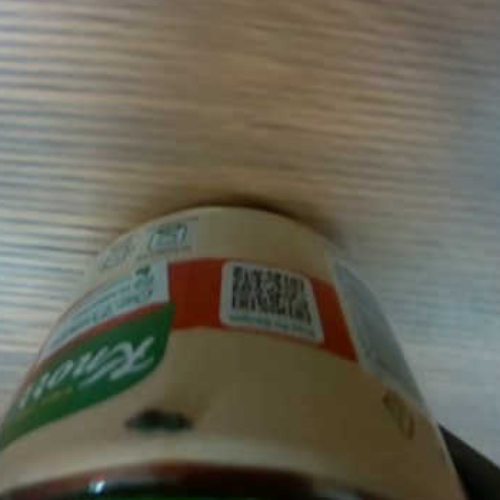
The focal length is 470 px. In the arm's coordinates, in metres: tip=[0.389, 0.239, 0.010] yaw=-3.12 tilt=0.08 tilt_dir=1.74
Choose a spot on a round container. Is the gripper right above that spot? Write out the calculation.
Round container: pixel (219, 392)
Going straight down, the gripper lands at: (216, 346)
Offset right in the picture ≈ 0.001 m
Offset up in the picture ≈ 0.034 m, ignoring height (the point only appears below the landing spot because of the viewpoint)
Picture right, in the arm's axes = (cos(yaw), sin(yaw)) = (cos(-3.12), sin(-3.12)) = (-1.000, -0.022)
Picture up, in the arm's axes = (-sin(yaw), cos(yaw)) = (0.022, -1.000)
Move = offset right × picture right + offset up × picture up = 0.001 × (-1.000, -0.022) + 0.034 × (0.022, -1.000) = (0.000, -0.034) m
Goal = tip + move = (0.389, 0.239) + (0.000, -0.034) = (0.389, 0.205) m
Distance to move = √(0.000² + (-0.034)²) = 0.034 m
Lined up (within 0.02 m)? 0.034 ≥ 0.02, so no
